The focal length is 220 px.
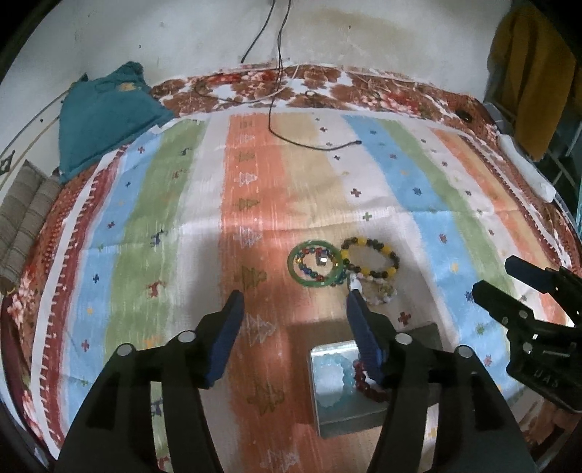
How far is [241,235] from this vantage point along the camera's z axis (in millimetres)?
314

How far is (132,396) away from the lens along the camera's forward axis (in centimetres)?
4.4

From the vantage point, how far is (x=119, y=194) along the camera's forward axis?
35.6 cm

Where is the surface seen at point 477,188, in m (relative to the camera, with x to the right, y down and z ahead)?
(0.495, -0.140, 0.445)

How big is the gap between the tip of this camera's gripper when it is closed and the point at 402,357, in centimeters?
7.6

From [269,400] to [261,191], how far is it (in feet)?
1.011

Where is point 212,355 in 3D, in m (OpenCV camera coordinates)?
(-0.030, 0.042, 0.069)

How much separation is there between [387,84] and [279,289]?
0.911 meters

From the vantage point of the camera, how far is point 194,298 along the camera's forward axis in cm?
25.4

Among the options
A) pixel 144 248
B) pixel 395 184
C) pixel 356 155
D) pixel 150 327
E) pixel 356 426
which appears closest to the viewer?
pixel 356 426

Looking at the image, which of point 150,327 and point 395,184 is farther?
point 395,184

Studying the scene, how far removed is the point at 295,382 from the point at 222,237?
21.5 cm

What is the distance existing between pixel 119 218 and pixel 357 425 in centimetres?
48.8

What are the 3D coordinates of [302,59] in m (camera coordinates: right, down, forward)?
(0.030, -0.734, 0.691)

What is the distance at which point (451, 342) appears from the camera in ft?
0.752

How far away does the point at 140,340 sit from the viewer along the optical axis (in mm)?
213

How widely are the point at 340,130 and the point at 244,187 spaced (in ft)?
1.017

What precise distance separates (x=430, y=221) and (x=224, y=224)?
35.0 cm

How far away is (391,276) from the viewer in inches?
11.50

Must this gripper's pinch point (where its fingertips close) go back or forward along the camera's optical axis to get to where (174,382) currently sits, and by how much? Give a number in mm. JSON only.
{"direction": "back", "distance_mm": 79}

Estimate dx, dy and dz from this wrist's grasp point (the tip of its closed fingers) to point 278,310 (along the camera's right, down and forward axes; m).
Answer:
(-0.019, 0.048, 0.125)

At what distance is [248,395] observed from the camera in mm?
191

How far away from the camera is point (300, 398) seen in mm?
196

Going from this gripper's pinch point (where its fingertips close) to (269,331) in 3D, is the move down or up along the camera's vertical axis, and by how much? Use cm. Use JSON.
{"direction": "down", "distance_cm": 6.9}

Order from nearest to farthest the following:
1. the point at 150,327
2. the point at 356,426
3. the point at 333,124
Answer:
the point at 356,426, the point at 150,327, the point at 333,124

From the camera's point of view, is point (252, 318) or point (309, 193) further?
point (309, 193)
